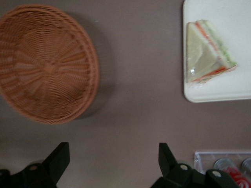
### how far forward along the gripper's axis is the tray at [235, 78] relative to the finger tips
23.3 centimetres.

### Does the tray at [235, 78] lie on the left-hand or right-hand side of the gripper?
Right.

